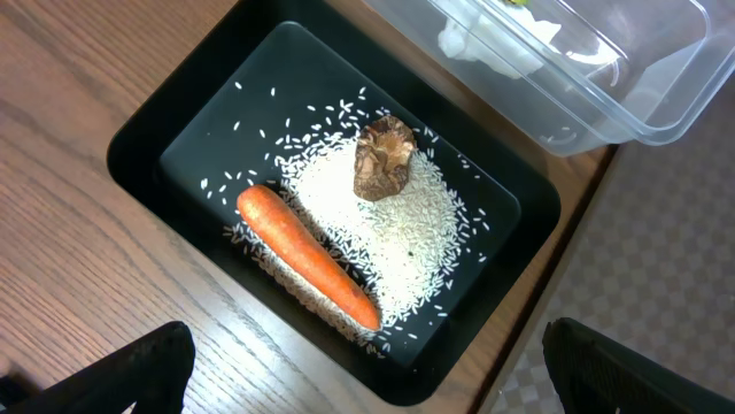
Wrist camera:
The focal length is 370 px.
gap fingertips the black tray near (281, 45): 26.7 centimeters.
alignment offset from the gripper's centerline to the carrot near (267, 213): 6.9 centimeters left and 4.2 centimeters down.
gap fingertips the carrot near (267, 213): 17.4 centimeters.
